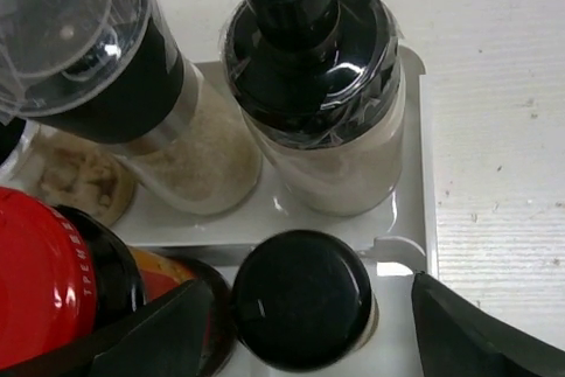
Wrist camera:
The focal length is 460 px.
[request] Out of the red-capped jar and the black-capped shaker, which one is the farther away?
[reply] The black-capped shaker.
[request] What's the camera's distance to the black-capped vial?
[reply] 128 mm.
[request] Please work out how wide the black-capped vial is.
[reply] 40 mm.
